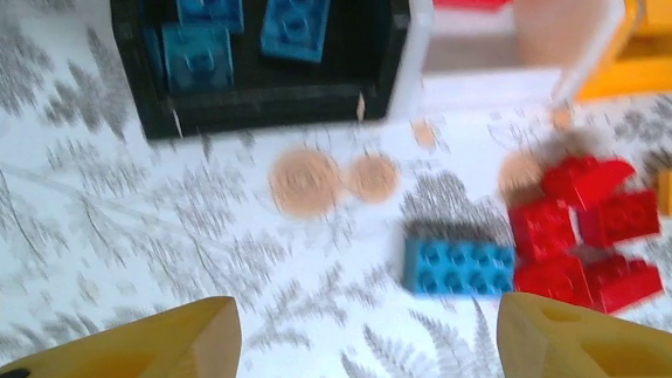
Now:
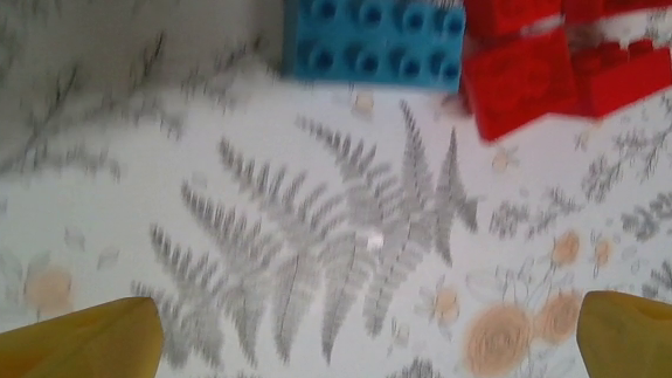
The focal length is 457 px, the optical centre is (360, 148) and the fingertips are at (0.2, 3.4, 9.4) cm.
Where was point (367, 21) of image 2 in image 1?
[457, 261]
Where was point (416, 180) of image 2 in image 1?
[485, 353]
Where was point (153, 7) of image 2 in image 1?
[336, 250]
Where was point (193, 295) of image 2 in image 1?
out of view
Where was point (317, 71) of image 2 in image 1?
[428, 292]
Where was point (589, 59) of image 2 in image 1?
[599, 275]
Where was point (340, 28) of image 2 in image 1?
[441, 265]
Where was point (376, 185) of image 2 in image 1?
[458, 356]
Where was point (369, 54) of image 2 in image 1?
[458, 279]
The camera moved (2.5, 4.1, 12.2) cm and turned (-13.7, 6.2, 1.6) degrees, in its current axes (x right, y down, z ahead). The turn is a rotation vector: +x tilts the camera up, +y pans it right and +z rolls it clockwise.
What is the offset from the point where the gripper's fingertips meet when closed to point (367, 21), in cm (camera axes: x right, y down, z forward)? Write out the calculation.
Match in image 1: (457, 261)
Lens distortion: small
Corrected for the turn = (457, 261) rotated by (13.7, -6.2, -1.6) degrees = (406, 147)
Parallax in y = 147 - 21 = 126 px
Pixels from centre = 147 - 148 = -1 px
Depth = (focal length × move down - pixels from centre × move ahead) / parallax = (457 × 4.1 - (-1) × 12.2) / 126 = (1873.7 - (-12.2)) / 126 = 1885.9 / 126 = 15.0 cm
Right of the camera = (x - centre x) × depth / focal length = (367 - 360) × 15.0 / 457 = 0.2 cm
Down from the camera = (y - centre y) × depth / focal length = (21 - 148) × 15.0 / 457 = -4.2 cm
From the fingertips = (right, down, depth) - fingertips = (0.2, -4.2, 15.0) - (0.2, 3.4, 9.4) = (0.0, -7.6, 5.6) cm
Between the fingers? no
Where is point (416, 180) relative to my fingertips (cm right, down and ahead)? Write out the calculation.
Match in image 1: (485, 353)
Lens distortion: small
Corrected for the turn = (485, 353) rotated by (13.7, -6.2, -1.6) degrees = (430, 227)
Parallax in y = 227 - 180 = 47 px
Pixels from centre = 227 - 148 = 79 px
Depth = (focal length × move down - pixels from centre × move ahead) / parallax = (457 × 4.1 - 79 × 12.2) / 47 = (1873.7 - 963.8) / 47 = 909.9 / 47 = 19.4 cm
Right of the camera = (x - centre x) × depth / focal length = (416 - 360) × 19.4 / 457 = 2.4 cm
Down from the camera = (y - centre y) × depth / focal length = (180 - 148) × 19.4 / 457 = 1.4 cm
From the fingertips = (right, down, depth) - fingertips = (2.4, 1.4, 19.4) - (0.2, 3.4, 9.4) = (2.2, -2.0, 10.0) cm
Between the fingers? no
